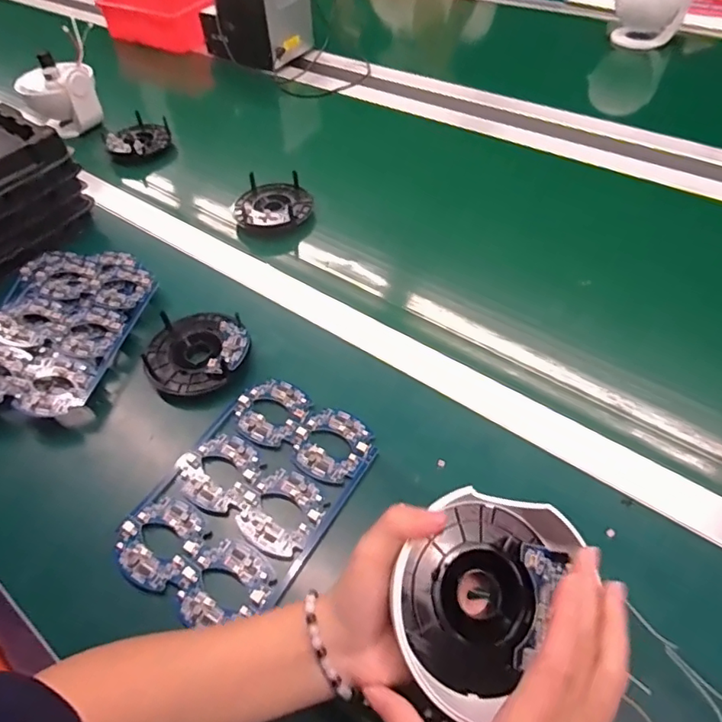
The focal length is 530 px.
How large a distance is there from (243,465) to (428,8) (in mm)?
1755

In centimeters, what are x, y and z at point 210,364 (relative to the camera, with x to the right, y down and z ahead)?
(-14.0, 0.3, 47.8)

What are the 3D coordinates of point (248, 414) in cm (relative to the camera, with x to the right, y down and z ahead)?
(-10.1, 4.8, 46.4)

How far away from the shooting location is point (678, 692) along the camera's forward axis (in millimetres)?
337

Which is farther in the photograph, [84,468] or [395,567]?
[84,468]

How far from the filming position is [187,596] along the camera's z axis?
1.206ft

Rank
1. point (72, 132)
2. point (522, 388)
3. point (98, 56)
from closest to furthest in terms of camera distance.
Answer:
point (522, 388) < point (72, 132) < point (98, 56)

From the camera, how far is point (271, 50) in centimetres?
92.1

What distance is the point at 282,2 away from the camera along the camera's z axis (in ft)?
2.992

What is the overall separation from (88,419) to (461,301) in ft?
2.792

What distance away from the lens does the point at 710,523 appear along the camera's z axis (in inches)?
15.56

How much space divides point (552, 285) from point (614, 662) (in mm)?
888

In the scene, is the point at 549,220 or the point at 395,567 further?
the point at 549,220

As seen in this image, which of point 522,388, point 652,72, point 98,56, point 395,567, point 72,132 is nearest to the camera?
point 395,567

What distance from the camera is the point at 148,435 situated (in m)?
0.462

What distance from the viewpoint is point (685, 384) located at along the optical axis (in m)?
0.930

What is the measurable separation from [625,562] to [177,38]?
45.75 inches

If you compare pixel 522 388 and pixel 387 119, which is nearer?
pixel 522 388

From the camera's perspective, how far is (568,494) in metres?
0.420

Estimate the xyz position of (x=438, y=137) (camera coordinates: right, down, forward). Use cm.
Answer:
(14.9, -43.4, 102.9)

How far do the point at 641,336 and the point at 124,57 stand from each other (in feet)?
4.036

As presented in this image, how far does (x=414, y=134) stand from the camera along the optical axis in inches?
40.89

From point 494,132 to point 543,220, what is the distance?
7.65 inches
